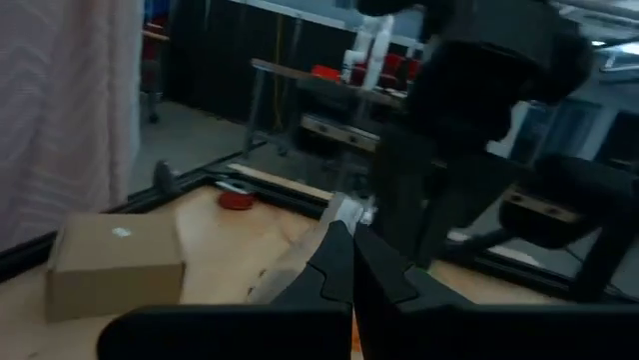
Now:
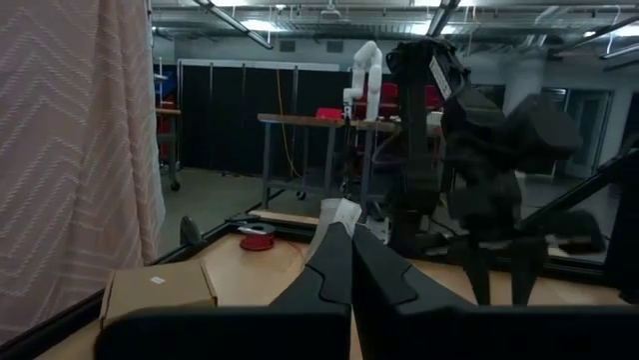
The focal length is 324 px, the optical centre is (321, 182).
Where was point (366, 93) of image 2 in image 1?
[369, 59]
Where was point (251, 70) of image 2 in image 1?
[251, 8]
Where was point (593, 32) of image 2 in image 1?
[601, 42]
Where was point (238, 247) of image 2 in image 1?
[213, 202]
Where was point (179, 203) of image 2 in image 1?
[155, 137]
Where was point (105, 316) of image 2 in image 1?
[55, 268]
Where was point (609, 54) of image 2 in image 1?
[610, 68]
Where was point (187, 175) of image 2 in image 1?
[167, 109]
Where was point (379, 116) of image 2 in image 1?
[377, 86]
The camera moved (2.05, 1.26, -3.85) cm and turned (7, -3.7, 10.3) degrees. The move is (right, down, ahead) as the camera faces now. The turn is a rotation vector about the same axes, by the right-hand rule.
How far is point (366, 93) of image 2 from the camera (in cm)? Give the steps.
Match in image 1: (369, 59)
Lens distortion: small
Without the rotation = (369, 59) rotated by (-7, 3.7, -10.3) degrees = (369, 93)
Parallax in x = 369 - 366 = 3 px, too small to triangulate
Depth: about 263.7 cm
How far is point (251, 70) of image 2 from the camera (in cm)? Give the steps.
Match in image 1: (251, 8)
Lens distortion: small
Without the rotation = (251, 8) rotated by (-7, 3.7, -10.3) degrees = (251, 70)
Parallax in x = 251 - 251 = 0 px, too small to triangulate
Depth: about 470.8 cm
